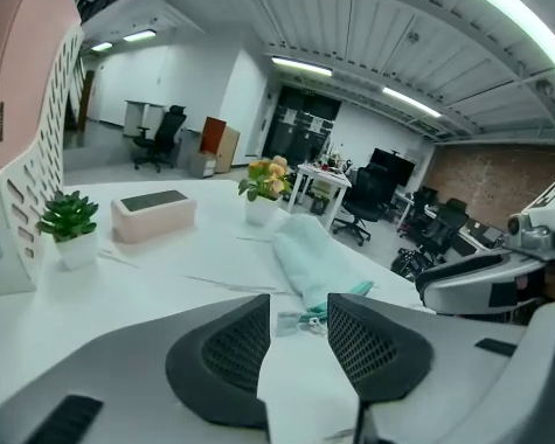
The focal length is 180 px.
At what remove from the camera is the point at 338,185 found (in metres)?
1.716

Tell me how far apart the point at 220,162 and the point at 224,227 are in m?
3.132

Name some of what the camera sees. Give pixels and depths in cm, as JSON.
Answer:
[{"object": "pouch", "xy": [314, 264], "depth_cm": 27.7}]

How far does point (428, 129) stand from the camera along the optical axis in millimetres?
3157

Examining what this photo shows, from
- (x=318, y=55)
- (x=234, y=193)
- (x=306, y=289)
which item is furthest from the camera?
(x=318, y=55)

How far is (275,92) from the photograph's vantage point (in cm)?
410.6

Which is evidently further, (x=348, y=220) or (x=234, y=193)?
(x=348, y=220)

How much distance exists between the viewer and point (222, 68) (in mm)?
2440

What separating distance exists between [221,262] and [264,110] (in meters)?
4.832

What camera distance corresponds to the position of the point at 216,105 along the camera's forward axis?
2693mm

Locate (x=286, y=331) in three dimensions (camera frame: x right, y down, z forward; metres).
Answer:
(0.008, 0.124, 0.184)

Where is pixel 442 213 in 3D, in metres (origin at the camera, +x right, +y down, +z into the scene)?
(2.421, -0.090, 1.965)

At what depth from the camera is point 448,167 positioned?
281.4cm

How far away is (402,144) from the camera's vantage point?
11.865 ft

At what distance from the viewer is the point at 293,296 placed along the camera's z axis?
0.782ft

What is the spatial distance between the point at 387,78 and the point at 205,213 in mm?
3938

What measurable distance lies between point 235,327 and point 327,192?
3420 mm

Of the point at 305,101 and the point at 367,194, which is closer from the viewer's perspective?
the point at 367,194
